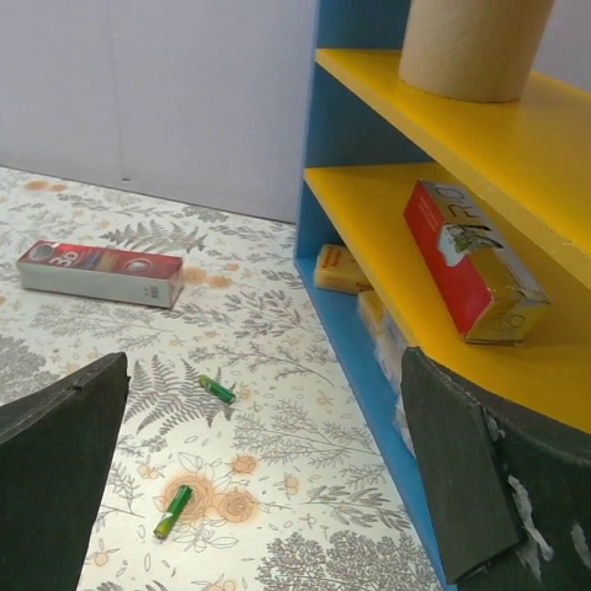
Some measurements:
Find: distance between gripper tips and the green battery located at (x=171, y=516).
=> approx. 28.6 centimeters
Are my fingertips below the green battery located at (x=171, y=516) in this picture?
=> no
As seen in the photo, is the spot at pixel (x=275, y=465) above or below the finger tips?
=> below
